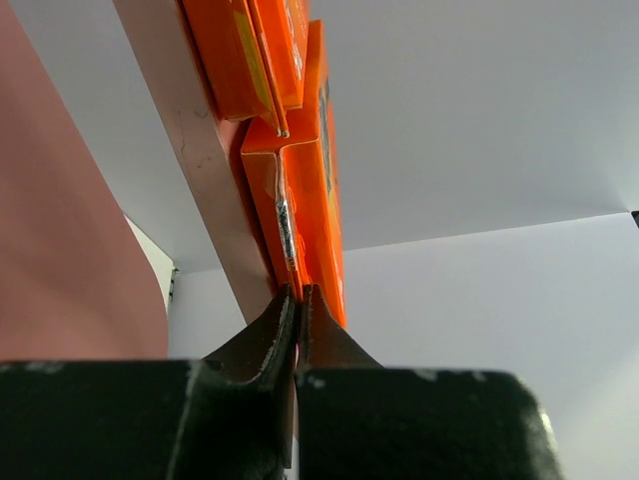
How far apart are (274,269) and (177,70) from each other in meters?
0.08

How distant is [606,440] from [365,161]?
22.21 inches

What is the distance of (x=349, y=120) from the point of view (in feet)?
1.77

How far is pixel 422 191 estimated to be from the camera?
68.3 cm

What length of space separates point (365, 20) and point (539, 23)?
0.655ft

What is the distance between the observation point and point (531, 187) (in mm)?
689

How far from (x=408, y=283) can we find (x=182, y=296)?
486 mm

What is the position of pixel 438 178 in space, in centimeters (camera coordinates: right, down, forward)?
(20.3, -11.0, 65.7)

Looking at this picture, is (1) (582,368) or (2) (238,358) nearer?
(2) (238,358)

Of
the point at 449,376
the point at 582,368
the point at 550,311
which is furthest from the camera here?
the point at 550,311

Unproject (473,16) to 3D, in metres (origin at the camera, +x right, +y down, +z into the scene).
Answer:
(0.172, -0.250, 0.426)

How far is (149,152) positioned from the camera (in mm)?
577

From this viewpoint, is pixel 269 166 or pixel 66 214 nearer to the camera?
pixel 269 166

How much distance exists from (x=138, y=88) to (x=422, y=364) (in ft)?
2.03

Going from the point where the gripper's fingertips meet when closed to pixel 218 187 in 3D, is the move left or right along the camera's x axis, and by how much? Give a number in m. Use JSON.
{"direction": "left", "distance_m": 0.027}

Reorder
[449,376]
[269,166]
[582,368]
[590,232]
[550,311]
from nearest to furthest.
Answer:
[449,376] < [269,166] < [582,368] < [550,311] < [590,232]

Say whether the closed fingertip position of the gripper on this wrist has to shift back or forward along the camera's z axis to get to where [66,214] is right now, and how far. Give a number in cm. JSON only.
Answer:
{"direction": "forward", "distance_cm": 12.7}

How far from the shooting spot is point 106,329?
0.989 feet

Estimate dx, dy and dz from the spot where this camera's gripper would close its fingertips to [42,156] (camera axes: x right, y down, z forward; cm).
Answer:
(-18.0, -7.6, 11.2)

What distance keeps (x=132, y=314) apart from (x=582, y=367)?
694mm

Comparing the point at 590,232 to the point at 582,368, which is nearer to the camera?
the point at 582,368

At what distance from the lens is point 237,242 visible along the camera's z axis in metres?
0.14

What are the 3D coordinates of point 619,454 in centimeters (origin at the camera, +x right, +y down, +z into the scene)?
(45.3, 31.4, 58.3)

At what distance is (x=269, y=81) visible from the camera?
4.02 inches

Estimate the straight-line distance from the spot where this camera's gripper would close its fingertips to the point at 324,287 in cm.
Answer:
1.0

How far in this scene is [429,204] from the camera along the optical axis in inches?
28.17

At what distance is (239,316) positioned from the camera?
0.81m
